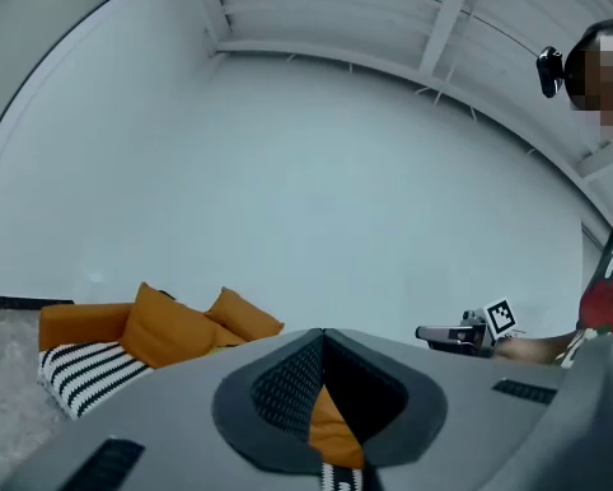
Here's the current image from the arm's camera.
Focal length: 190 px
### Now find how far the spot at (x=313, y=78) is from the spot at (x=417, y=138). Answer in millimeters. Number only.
920

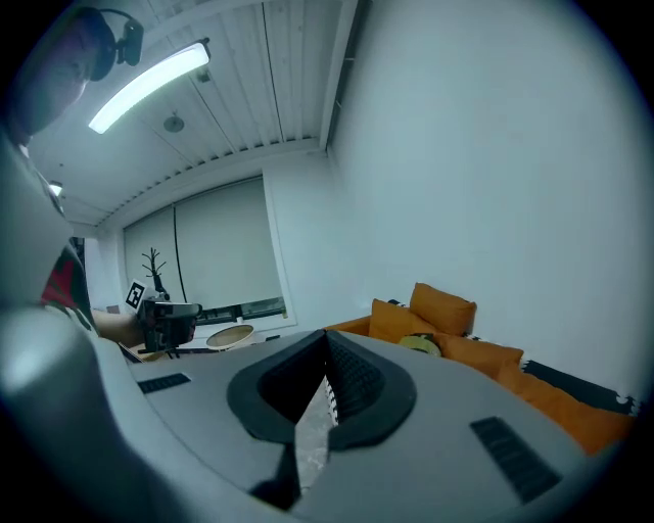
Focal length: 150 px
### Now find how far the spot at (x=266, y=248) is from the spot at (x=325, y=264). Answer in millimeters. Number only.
854

